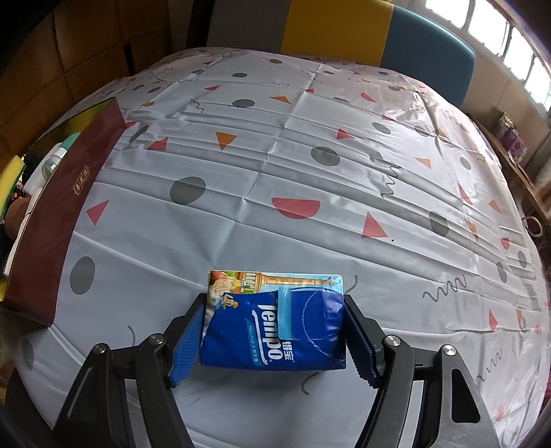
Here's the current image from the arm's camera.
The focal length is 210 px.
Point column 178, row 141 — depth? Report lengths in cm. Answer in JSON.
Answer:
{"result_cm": 19.0}
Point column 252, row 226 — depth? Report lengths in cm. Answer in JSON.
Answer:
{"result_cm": 14.9}
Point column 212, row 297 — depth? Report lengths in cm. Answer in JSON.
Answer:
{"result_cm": 10.0}
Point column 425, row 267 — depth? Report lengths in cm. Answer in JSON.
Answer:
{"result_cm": 14.5}
